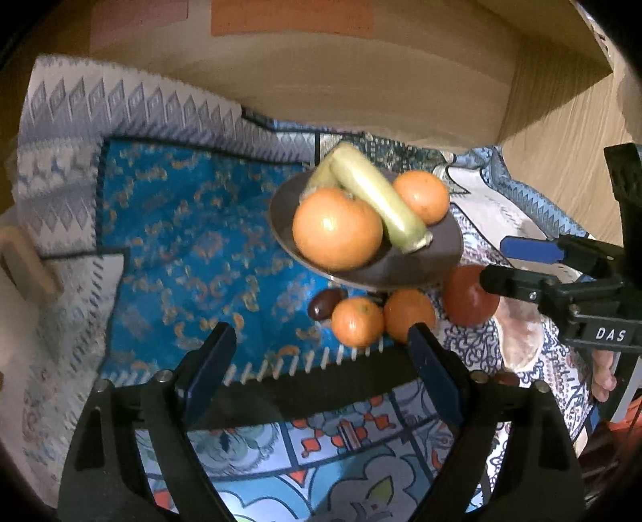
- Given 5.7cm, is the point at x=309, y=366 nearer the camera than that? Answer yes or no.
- no
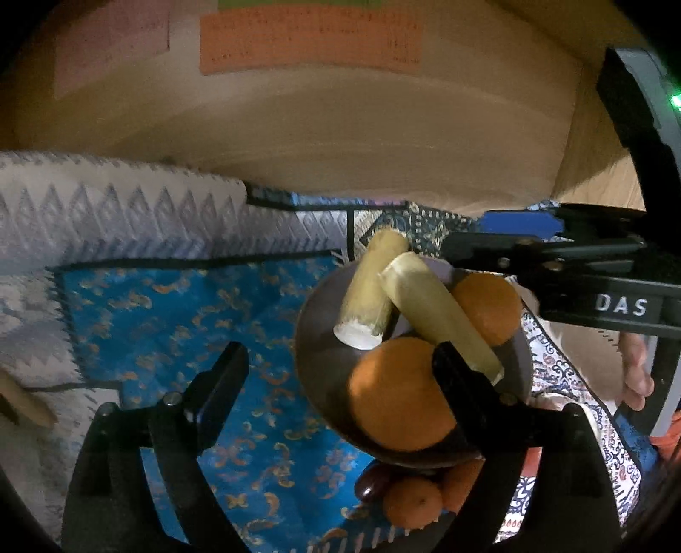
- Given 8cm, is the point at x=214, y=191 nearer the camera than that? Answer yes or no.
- no
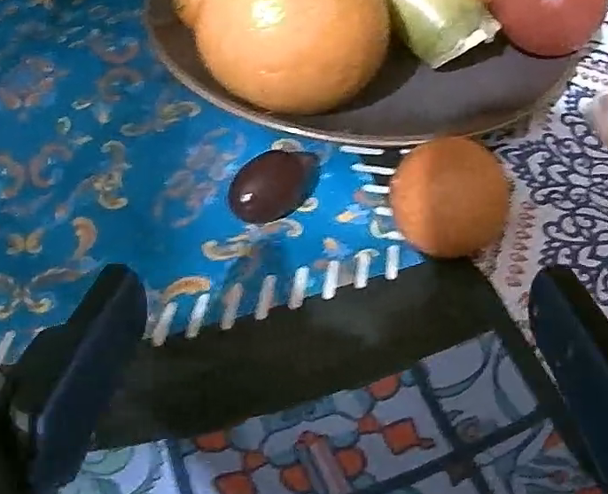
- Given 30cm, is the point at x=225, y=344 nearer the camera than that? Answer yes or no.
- yes
